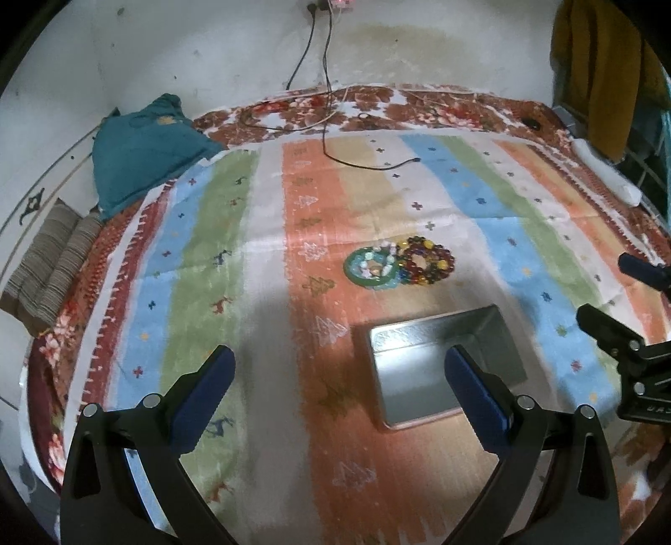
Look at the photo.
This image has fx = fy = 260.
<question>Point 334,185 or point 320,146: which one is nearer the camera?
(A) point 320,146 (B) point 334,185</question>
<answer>(B) point 334,185</answer>
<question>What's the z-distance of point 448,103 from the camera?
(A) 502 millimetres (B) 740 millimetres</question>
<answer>(B) 740 millimetres</answer>
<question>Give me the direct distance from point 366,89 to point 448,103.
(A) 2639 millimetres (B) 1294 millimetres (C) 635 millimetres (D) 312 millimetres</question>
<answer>(D) 312 millimetres</answer>
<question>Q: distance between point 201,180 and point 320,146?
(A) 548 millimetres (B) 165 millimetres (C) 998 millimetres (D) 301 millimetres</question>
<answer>(D) 301 millimetres</answer>
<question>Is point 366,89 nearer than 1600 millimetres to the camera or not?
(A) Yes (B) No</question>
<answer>(A) Yes</answer>
